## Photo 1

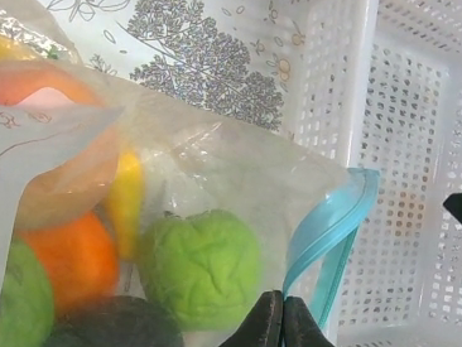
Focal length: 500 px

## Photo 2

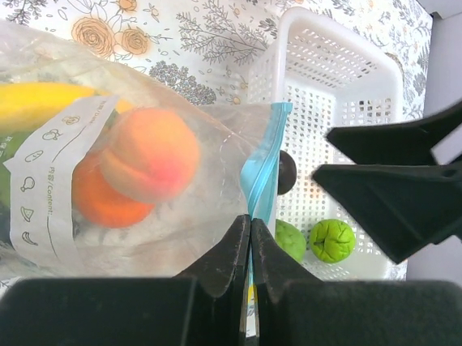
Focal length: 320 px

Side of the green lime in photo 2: right.
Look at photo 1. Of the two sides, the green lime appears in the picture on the left.
